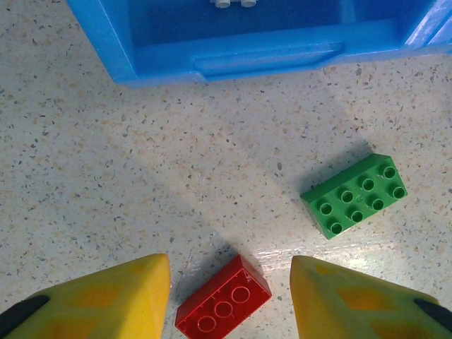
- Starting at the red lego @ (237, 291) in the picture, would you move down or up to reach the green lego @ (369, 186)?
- up
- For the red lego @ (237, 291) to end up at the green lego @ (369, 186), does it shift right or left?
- right
